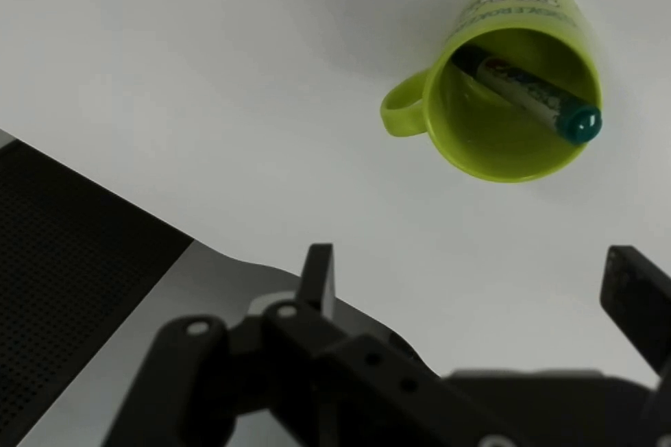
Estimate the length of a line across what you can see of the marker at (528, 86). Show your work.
True size ≈ 1.7 cm
Endpoints: (518, 106), (534, 75)
Apparent size = √((534 − 518)² + (106 − 75)²) = 35 px
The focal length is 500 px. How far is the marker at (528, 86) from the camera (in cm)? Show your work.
Depth = focal length × true size / apparent size = 500 × 1.7 / 35 = 24.3 cm
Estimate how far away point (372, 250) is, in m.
0.456
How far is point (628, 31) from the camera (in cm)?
29.7
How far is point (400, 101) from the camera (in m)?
0.319
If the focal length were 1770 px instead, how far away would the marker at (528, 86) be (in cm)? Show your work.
Depth = focal length × true size / apparent size = 1770 × 1.7 / 35 = 86.0 cm
